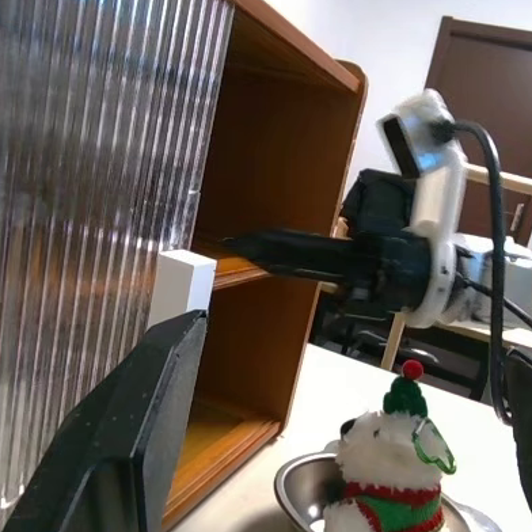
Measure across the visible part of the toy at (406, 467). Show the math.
Actual size ≈ 7.5 cm
Edges: (340, 469), (454, 466)
Size in pixels = √((454 − 340)² + (469 − 466)²) = 114 px
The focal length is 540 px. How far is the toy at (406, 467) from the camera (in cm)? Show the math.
Depth = focal length × actual size / size in pixels = 540 × 7.5 / 114 = 35.5 cm
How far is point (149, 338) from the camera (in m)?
0.090
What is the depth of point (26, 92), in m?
0.159
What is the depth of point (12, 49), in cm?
15.1
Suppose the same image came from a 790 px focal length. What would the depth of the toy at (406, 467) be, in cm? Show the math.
Depth = focal length × actual size / size in pixels = 790 × 7.5 / 114 = 52.0 cm
